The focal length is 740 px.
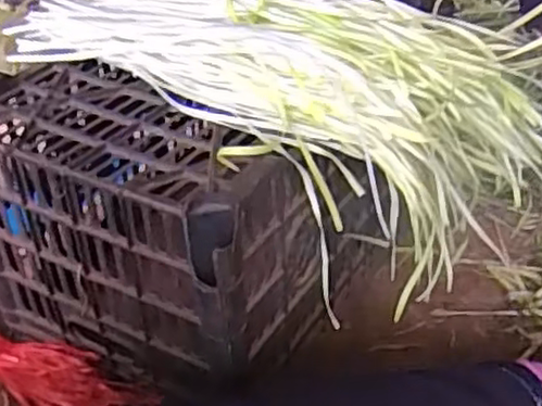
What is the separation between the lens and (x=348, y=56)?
2.169ft

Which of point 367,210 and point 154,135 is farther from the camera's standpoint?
point 367,210

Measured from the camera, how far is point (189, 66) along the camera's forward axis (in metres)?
0.718

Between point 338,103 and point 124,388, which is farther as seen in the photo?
point 124,388

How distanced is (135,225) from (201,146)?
93mm

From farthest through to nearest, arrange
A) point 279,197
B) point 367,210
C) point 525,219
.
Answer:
1. point 525,219
2. point 367,210
3. point 279,197

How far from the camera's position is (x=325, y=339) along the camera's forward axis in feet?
2.727

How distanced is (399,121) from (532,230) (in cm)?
40.7

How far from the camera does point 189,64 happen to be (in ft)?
2.359

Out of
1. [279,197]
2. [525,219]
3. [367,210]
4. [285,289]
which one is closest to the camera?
[279,197]

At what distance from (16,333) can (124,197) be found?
1.032 ft

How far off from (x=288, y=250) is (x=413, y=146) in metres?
0.148

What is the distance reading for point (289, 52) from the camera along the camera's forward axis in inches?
26.84

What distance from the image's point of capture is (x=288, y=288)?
2.319 ft

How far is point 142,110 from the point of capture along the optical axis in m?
0.719

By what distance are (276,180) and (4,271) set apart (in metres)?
0.323

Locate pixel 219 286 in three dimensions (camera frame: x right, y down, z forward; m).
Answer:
(-0.040, 0.065, 0.582)

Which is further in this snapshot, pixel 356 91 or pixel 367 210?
pixel 367 210

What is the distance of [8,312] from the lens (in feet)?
2.635

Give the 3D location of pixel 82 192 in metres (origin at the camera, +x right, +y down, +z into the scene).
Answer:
(-0.158, -0.009, 0.631)

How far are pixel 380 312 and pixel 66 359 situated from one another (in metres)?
0.349

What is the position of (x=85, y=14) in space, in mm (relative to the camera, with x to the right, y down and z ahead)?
(-195, -199, 797)

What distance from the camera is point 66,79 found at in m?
0.763
